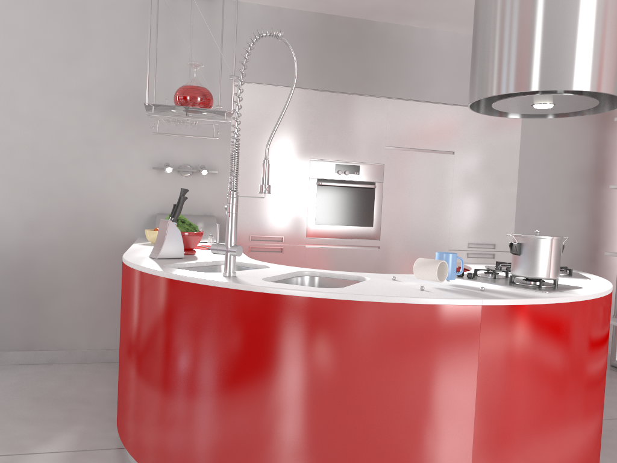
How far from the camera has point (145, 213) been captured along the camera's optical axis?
3.75m

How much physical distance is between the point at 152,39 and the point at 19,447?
2.65m

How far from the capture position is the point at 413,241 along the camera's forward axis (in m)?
4.27

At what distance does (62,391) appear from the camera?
3134 mm

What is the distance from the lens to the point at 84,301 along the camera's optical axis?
368 centimetres

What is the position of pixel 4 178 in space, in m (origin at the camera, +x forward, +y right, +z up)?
(3.52, -2.00, 0.35)

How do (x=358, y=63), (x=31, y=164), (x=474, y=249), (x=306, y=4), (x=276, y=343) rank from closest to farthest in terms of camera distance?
(x=276, y=343), (x=31, y=164), (x=306, y=4), (x=358, y=63), (x=474, y=249)

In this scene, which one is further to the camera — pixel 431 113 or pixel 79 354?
pixel 431 113

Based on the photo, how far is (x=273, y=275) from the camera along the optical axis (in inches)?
80.5

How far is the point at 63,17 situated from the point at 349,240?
2.53 meters

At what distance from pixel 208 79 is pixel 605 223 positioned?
3.59 m

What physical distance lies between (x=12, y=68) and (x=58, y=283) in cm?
145

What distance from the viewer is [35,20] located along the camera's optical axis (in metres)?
3.52

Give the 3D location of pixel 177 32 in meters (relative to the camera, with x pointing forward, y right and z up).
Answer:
(3.74, -0.92, 1.39)

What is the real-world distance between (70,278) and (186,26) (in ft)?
6.29

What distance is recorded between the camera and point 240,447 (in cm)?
180

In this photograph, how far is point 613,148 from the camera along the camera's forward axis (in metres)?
4.69

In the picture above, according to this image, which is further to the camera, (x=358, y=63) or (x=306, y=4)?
(x=358, y=63)

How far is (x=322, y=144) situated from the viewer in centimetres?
404

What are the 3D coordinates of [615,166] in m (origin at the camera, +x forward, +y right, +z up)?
(4.70, 2.70, 0.58)

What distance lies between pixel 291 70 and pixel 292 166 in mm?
709

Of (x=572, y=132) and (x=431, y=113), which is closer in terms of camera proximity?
(x=431, y=113)

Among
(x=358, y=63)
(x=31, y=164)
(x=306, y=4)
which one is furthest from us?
(x=358, y=63)
